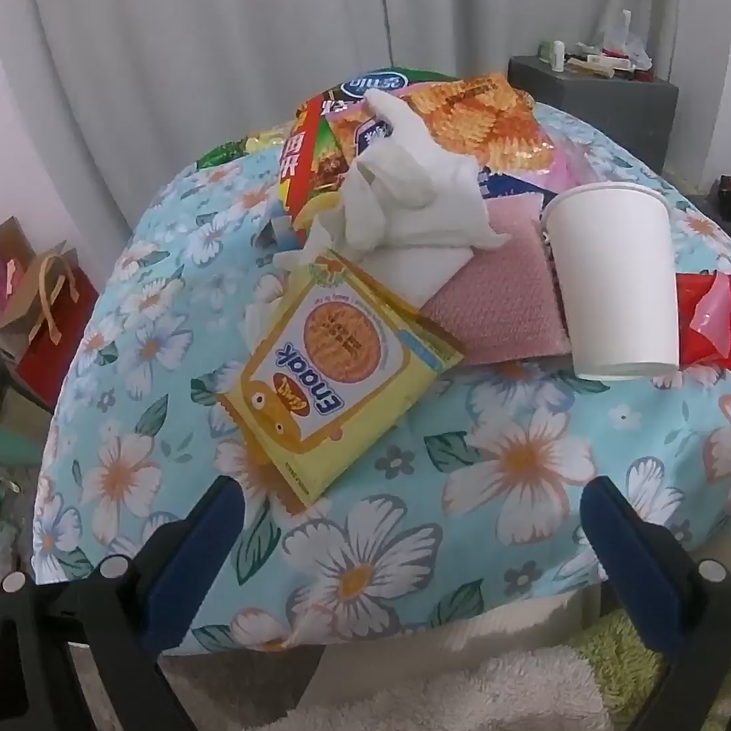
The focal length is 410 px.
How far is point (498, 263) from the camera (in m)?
0.20
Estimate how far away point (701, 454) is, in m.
0.16
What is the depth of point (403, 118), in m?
0.24
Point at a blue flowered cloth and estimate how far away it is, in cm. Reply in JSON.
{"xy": [514, 455], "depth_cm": 17.6}
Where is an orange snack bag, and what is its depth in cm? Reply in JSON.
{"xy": [484, 116], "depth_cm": 25.0}
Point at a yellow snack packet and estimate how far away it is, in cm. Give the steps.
Location: (326, 381)
Endpoints: (255, 438), (394, 297)
Span in the image = sqrt((394 - 255)^2 + (438 - 297)^2) = 198 px
Real span: about 9.6 cm
Distance from the camera = focal length * real span / span in the image = 410 * 9.6 / 198 = 19.9 cm
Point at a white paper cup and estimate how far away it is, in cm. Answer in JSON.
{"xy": [615, 280], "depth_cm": 16.0}
